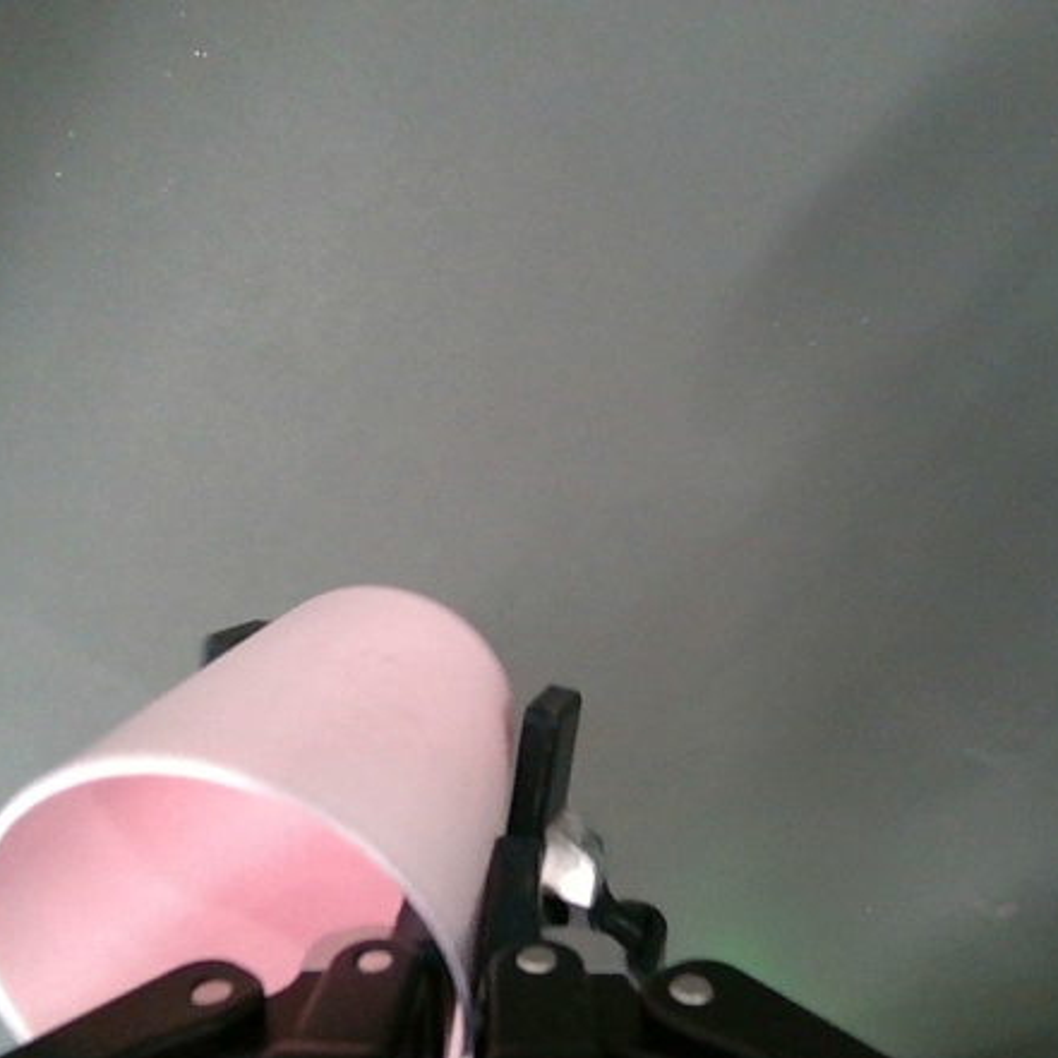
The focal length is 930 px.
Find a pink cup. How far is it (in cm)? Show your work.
Position in the image: (317, 780)
Edge pixels: (37, 780), (484, 870)
Size in the image = √((484 − 37)² + (870 − 780)²) = 456 px
True size ≈ 7.2 cm
Distance from the camera = focal length × true size / size in the image = 930 × 7.2 / 456 = 14.7 cm
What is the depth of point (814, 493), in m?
0.518
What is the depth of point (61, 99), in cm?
46.0
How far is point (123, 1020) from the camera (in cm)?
10.8
